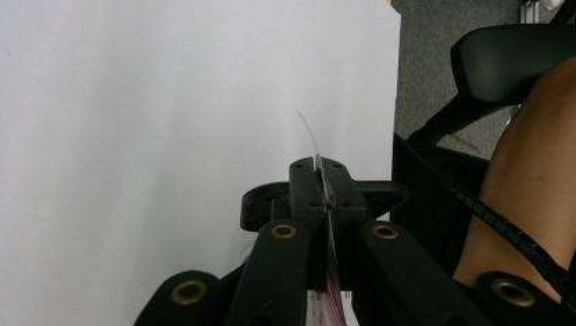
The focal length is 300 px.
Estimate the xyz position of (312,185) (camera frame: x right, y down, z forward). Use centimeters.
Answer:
(0.8, 0.8, 10.2)

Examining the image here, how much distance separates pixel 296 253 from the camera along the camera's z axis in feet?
0.21

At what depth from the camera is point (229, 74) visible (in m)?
0.28

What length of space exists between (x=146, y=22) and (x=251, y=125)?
133 millimetres

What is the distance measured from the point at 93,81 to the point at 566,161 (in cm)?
39.2

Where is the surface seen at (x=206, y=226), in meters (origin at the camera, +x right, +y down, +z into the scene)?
(-0.071, 0.055, 0.260)

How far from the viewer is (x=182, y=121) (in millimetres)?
268

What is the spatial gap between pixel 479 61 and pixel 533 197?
0.17 meters

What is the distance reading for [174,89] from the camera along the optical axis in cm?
27.0

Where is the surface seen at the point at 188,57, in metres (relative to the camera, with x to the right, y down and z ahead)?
(-0.091, -0.096, 0.275)

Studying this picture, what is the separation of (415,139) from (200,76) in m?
0.48

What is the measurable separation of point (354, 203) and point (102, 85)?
261 mm

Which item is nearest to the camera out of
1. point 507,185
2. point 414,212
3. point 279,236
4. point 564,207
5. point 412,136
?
point 279,236

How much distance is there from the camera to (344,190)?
94 millimetres

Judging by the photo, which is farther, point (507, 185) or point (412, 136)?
point (412, 136)

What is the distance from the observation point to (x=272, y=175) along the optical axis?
27.6 centimetres

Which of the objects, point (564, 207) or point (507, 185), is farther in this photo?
point (507, 185)

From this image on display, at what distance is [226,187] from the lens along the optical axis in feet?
0.88

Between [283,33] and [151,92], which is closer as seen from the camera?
[151,92]

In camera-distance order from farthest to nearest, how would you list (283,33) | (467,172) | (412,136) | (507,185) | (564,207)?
1. (412,136)
2. (467,172)
3. (283,33)
4. (507,185)
5. (564,207)

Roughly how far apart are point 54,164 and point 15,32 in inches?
4.59

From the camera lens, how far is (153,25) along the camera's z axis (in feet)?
0.89

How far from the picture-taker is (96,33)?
10.37 inches
